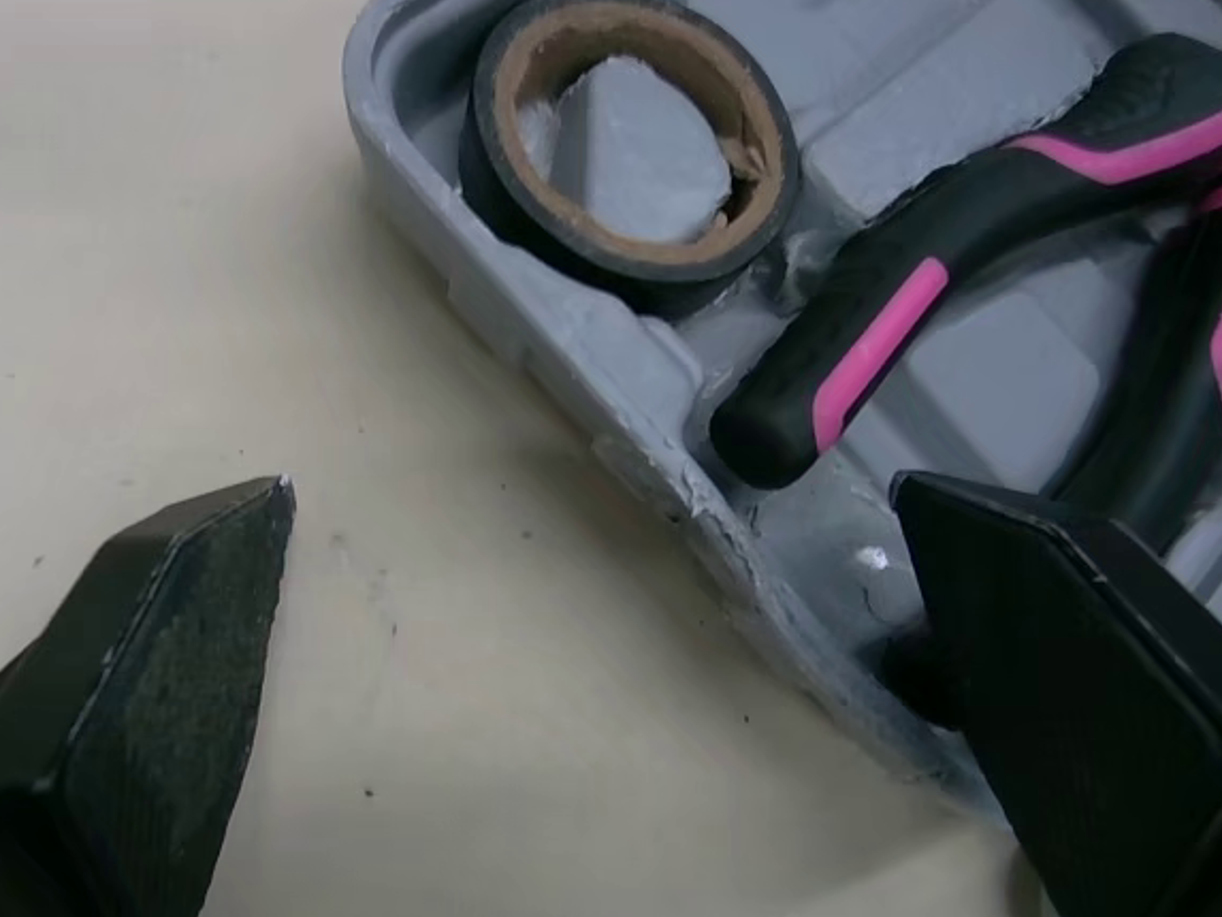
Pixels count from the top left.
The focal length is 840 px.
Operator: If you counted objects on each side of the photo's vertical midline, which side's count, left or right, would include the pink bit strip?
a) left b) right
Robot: b
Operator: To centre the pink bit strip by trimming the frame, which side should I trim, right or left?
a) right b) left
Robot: b
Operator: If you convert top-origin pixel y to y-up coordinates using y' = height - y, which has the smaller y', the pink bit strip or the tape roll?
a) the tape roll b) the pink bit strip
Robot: b
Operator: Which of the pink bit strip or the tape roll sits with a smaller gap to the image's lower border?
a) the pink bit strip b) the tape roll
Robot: a
